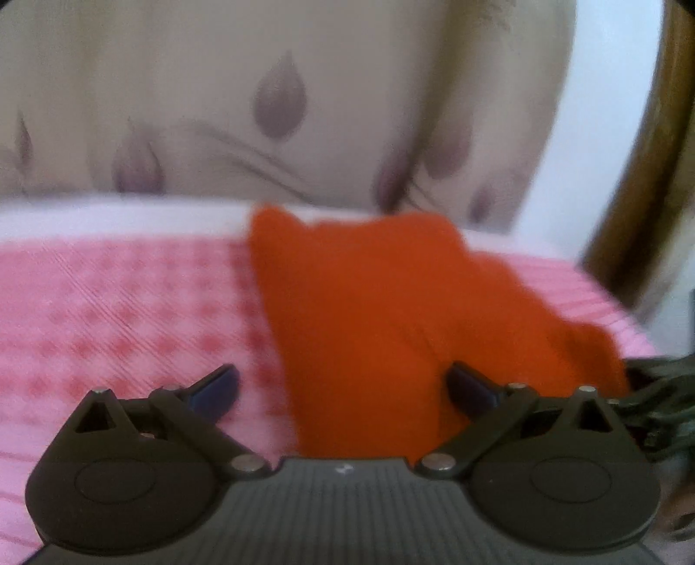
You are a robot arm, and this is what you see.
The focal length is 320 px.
From the camera, how far is the point at (127, 121)? [m] A rough figure will do. Reply in plain English. The photo places the point at (127, 121) at a depth of 0.18 metres.
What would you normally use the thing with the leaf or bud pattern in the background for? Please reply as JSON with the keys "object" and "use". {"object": "patterned curtain", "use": "covering a window to block light and give privacy"}
Tell which is farther away: the pink checked cloth at (130, 304) or the point at (564, 271). Reply in plain English. Of the two, the pink checked cloth at (130, 304) and the point at (564, 271), the farther is the point at (564, 271).
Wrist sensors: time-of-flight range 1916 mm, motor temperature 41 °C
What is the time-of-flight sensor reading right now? 1916 mm
Does the point at (536, 71) lie farther from the camera than the point at (318, 47)? (Y/N) Y
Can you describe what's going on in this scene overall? A dark two-fingered gripper is reaching toward a bright orange, soft-looking item. Behind it is a pink and white checked surface, with a pale patterned drape and a white area further back. The background is out of focus.
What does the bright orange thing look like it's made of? It looks like it's made of soft fabric.
Can you tell how far the point at (366, 560) is from the camera? [m] A rough figure will do. Reply in plain English. The camera is separated from the point at (366, 560) by 0.03 metres.
